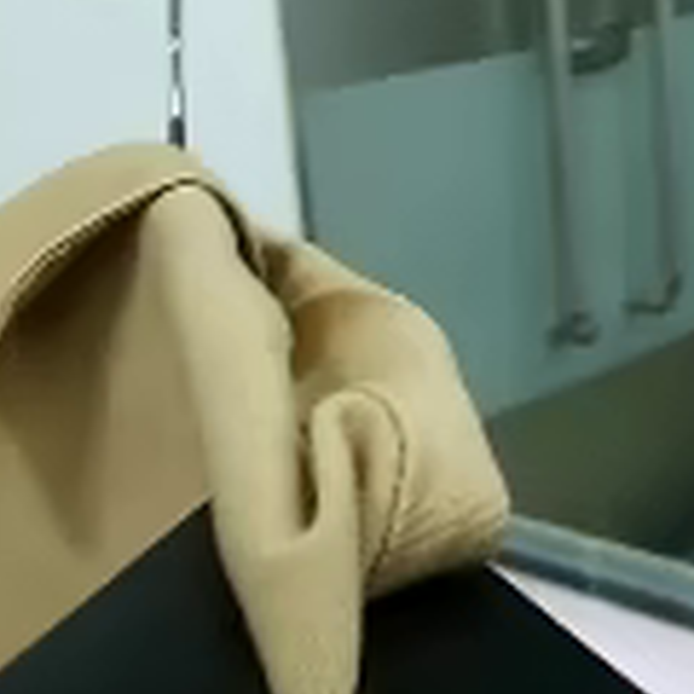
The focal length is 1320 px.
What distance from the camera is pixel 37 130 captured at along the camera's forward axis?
45.05 inches

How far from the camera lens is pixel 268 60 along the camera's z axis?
1295mm

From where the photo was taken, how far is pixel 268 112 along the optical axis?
4.295 ft

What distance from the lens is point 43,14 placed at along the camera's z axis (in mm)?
1128

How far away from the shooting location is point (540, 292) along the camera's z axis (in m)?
1.899

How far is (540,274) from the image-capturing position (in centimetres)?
189.1

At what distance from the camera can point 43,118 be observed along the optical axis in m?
1.145
